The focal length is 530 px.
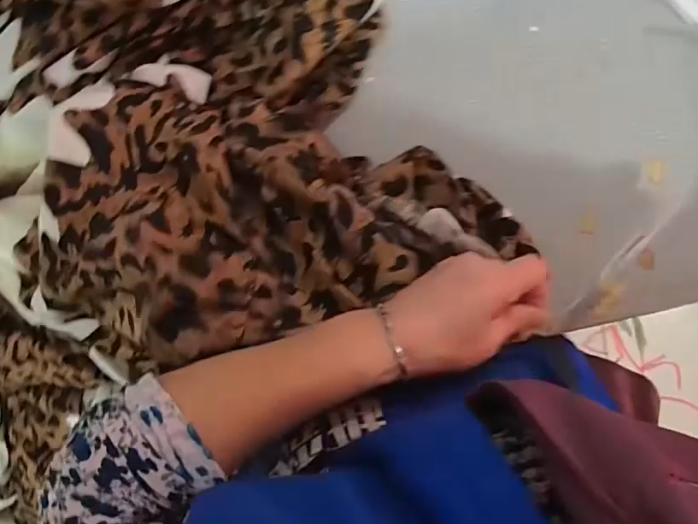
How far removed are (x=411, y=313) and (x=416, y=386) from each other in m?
0.080

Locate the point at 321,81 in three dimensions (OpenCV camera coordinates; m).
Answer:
(-0.031, -0.153, 0.441)

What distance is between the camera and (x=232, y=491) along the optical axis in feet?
0.822

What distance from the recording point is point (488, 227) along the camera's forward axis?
1.370 ft

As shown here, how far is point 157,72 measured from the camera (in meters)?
0.424

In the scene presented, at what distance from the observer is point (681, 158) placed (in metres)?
0.371

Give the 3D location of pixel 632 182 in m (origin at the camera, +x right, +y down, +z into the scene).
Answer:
(0.233, -0.067, 0.389)

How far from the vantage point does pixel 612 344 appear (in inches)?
45.24

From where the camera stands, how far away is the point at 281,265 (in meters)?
0.398

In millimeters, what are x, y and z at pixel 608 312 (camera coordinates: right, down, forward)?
(223, 47, 417)

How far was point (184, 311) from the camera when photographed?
345 millimetres

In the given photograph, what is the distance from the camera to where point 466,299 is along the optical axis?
1.008 feet

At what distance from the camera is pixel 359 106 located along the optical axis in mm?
447
